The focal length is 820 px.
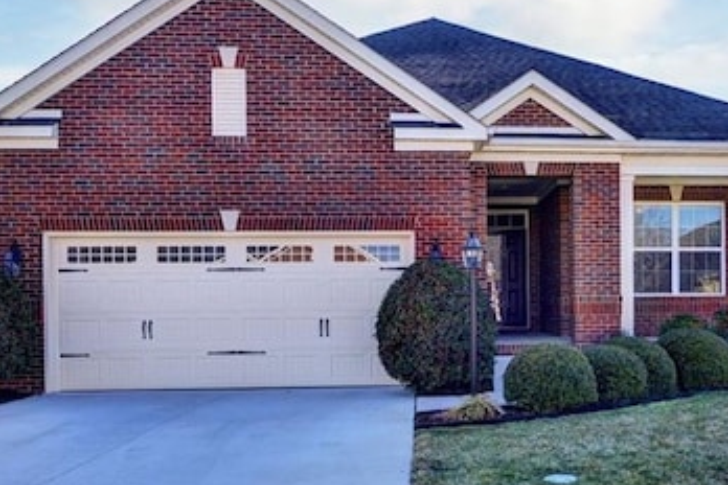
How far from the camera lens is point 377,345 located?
11.9 m

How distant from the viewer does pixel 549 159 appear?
14055 millimetres

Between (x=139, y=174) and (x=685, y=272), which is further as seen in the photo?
(x=685, y=272)

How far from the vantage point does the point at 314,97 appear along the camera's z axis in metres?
12.3

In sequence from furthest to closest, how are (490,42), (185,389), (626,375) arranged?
(490,42) > (185,389) > (626,375)

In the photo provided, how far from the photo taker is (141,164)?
12.5 metres

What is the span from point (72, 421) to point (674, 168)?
1029 centimetres

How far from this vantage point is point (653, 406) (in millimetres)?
9450

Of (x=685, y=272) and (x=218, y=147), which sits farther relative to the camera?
(x=685, y=272)

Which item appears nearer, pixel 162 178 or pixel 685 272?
pixel 162 178

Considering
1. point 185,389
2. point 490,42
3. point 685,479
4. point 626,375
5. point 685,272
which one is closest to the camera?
point 685,479

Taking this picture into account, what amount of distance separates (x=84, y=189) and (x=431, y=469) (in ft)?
25.1

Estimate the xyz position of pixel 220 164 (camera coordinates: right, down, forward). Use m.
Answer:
(-2.00, -1.10, 12.38)

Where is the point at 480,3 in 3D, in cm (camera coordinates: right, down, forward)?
(280, -566, 1995)

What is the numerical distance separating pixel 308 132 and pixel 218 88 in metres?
1.40

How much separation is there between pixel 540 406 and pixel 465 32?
11840mm

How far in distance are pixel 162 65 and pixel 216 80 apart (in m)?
0.79

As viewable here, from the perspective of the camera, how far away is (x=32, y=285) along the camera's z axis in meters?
12.4

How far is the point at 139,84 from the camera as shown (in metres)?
12.5

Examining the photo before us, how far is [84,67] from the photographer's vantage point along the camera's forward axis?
12603mm

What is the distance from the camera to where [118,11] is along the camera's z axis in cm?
1280

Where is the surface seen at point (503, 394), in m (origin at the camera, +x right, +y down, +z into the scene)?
(1.83, 1.99, 10.61)

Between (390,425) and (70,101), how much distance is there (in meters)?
6.97
